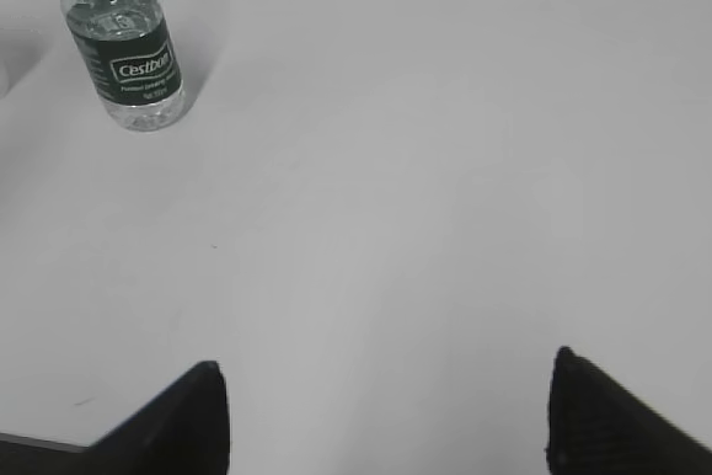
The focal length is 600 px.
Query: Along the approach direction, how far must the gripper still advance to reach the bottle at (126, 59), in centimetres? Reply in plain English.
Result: Ignoring sideways offset, the bottle at (126, 59) is ahead of the fingertips along the gripper's axis by 33.5 centimetres.
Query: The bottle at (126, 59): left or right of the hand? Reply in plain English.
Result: Compared with the jaws, the bottle at (126, 59) is off to the left.
